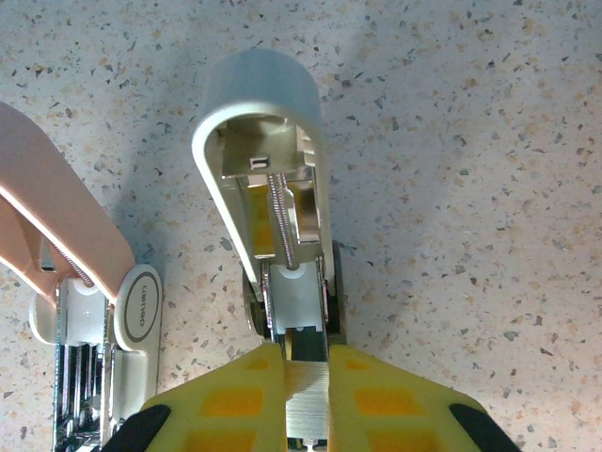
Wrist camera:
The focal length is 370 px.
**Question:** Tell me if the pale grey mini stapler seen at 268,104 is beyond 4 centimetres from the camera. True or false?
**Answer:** True.

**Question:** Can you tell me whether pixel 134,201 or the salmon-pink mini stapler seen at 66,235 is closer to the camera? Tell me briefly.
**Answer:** Looks like the salmon-pink mini stapler seen at 66,235.

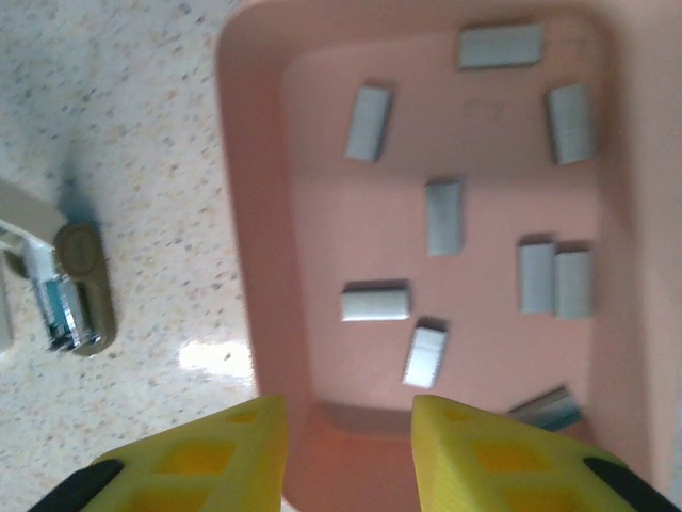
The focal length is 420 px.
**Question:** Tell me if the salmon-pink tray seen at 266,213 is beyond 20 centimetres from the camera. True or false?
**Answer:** False.

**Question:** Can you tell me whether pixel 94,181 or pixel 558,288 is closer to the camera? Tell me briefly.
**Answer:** Looks like pixel 558,288.

